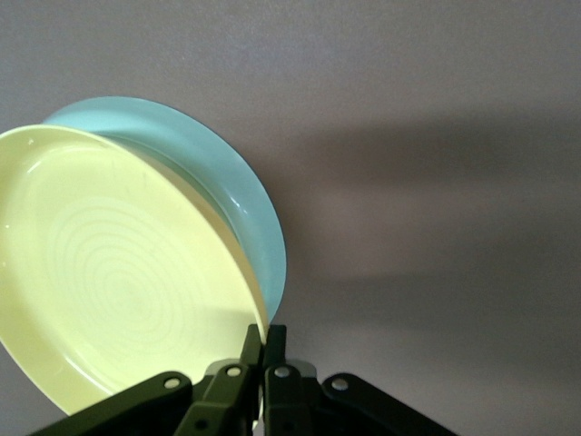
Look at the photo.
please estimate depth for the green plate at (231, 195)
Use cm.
18.0 cm.
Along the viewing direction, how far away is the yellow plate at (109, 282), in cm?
18.9 cm.
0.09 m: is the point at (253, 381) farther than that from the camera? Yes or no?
Yes.
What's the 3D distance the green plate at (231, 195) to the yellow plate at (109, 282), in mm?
83 mm.
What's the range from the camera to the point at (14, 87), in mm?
189 mm.
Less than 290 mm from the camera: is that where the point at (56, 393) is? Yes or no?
Yes.
